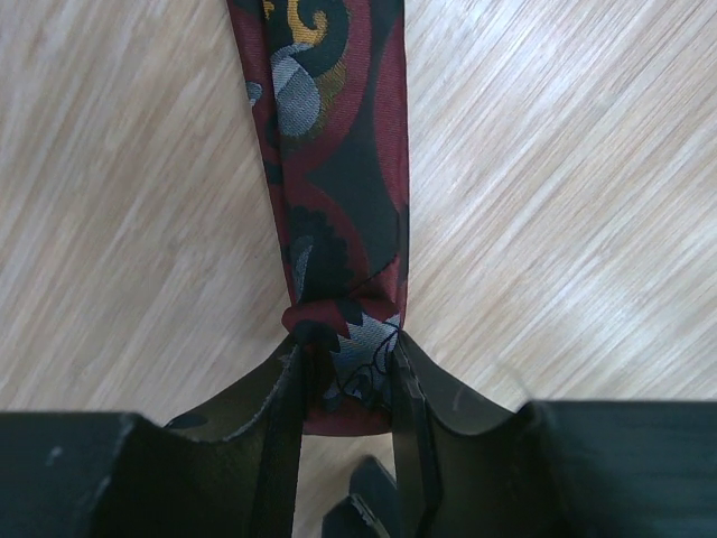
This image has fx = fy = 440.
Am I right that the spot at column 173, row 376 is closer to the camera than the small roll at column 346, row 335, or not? no
